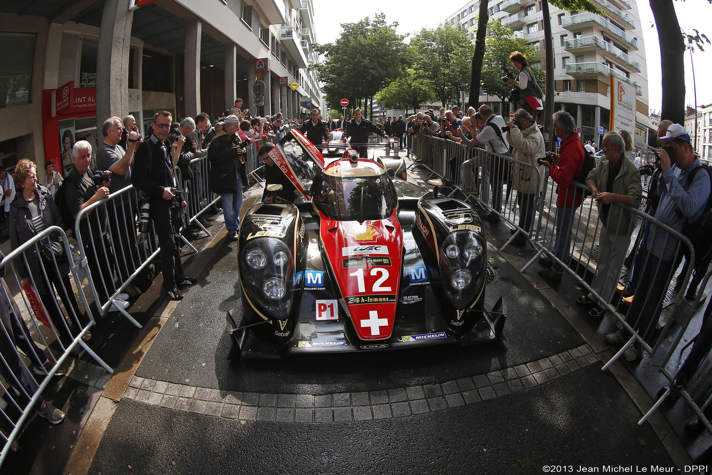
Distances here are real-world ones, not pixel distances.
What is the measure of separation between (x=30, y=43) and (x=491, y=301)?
1063 centimetres

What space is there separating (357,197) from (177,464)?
2.75 metres

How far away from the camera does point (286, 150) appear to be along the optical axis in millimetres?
6410

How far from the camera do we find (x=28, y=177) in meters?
3.32

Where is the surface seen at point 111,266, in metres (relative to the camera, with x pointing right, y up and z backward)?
(-2.48, -0.30, -4.12)

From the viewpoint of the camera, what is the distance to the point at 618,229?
374cm

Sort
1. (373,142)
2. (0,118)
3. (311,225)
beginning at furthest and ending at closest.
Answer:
(373,142) > (0,118) > (311,225)

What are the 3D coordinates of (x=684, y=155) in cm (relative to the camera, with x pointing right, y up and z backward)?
(254, 64, -314)

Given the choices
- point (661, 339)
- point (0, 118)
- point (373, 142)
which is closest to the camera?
point (661, 339)

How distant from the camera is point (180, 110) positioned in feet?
66.2

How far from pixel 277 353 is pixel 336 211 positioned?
5.34 ft

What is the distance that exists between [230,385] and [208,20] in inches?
602

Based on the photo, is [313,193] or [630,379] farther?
[313,193]

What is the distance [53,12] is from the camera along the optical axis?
28.7 ft

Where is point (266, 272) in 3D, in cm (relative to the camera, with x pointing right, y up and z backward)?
(-73, -29, -330)

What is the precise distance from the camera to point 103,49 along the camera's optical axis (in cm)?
832

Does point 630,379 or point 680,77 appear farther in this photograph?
point 680,77

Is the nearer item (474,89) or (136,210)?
(136,210)

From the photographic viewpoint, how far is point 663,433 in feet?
8.64

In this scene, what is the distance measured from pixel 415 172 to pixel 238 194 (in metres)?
7.16

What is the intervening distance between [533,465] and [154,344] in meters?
3.13

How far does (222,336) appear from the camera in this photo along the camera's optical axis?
3768mm

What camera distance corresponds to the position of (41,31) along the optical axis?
8.88 m
